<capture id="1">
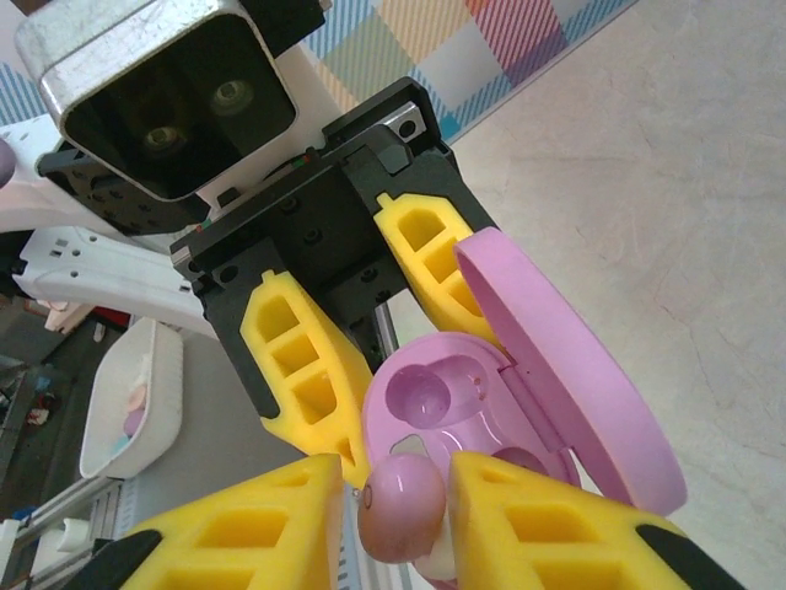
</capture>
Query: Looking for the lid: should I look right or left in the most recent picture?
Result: right
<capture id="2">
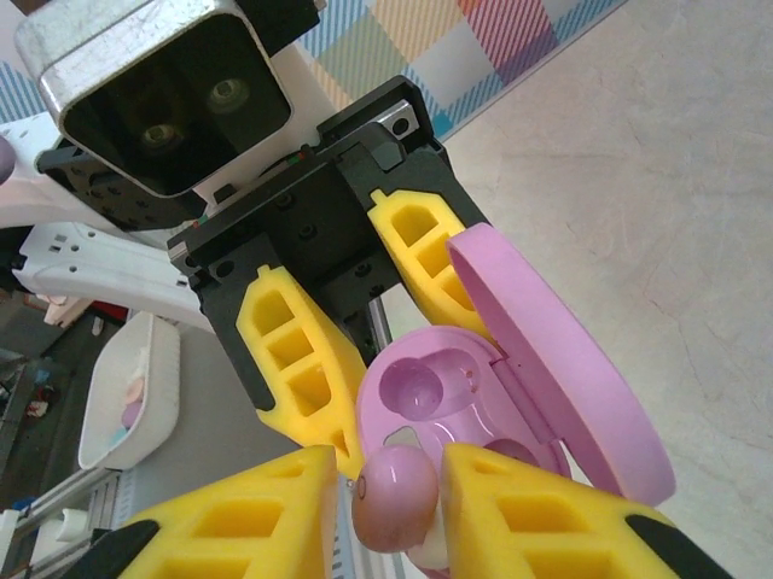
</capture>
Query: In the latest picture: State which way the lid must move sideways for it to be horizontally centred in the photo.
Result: left
